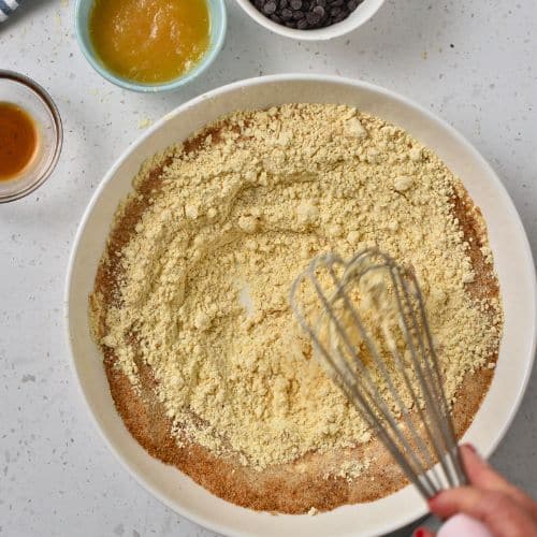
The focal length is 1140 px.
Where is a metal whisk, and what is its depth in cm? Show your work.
Location: (383, 359)
Endpoints: (330, 254), (446, 488)
Size in pixels = √((446 - 330)² + (488 - 254)²) = 261 px
True size ≈ 14.5 cm
Depth = focal length · true size / size in pixels = 1140 · 14.5 / 261 = 63.3 cm
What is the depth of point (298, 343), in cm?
64.8
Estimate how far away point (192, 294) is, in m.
0.650
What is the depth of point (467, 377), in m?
0.640
